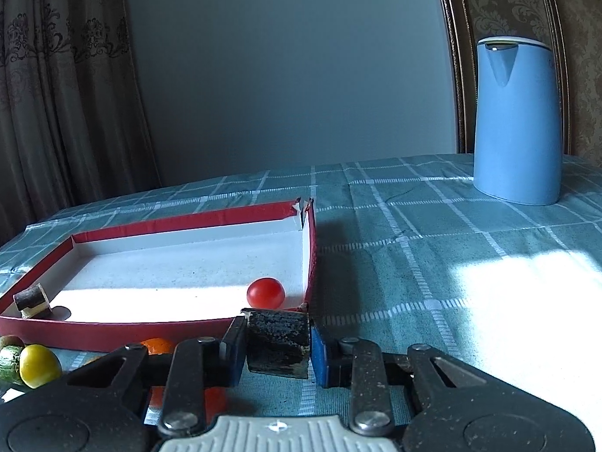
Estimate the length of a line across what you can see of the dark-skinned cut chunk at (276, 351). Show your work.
Real size ≈ 2.8 cm
Edge pixels: (276, 310), (276, 375)
Apparent size = 375 - 310 = 65 px
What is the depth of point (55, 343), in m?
0.22
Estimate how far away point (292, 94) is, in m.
1.06
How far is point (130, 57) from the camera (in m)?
1.17
